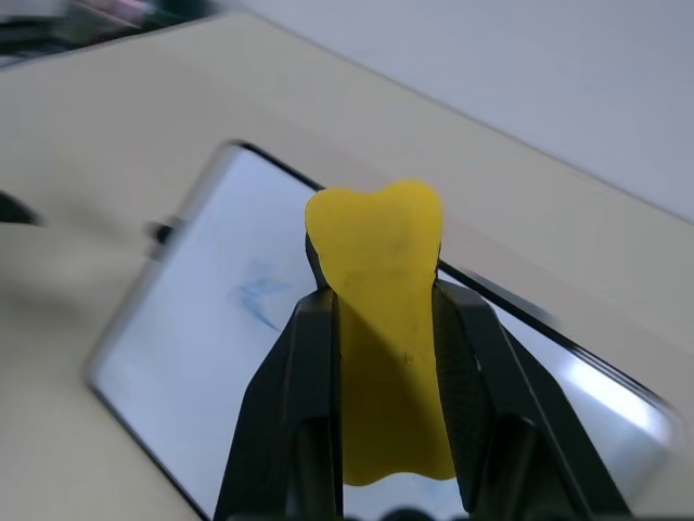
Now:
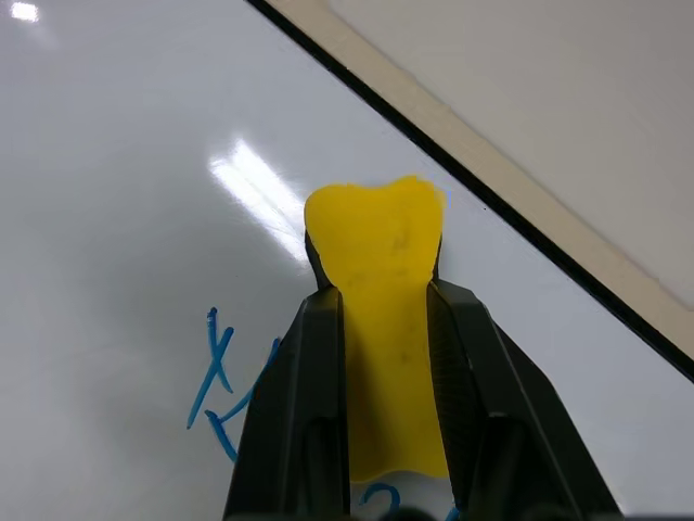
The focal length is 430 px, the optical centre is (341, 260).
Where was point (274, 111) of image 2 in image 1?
hidden
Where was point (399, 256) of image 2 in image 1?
moved
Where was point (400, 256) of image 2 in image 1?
moved
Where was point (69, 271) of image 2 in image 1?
hidden
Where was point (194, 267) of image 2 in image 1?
hidden
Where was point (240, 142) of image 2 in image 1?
hidden
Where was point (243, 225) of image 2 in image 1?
hidden
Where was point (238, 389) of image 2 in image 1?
hidden
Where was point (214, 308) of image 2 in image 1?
hidden
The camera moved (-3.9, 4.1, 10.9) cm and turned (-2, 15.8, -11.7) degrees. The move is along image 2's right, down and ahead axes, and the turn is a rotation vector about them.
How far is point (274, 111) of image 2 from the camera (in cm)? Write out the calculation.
In image 1: hidden, so can't triangulate
Estimated depth ≈ 13.0 cm
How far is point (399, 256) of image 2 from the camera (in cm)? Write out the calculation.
In image 1: it moved, so can't triangulate
Estimated depth ≈ 10.1 cm
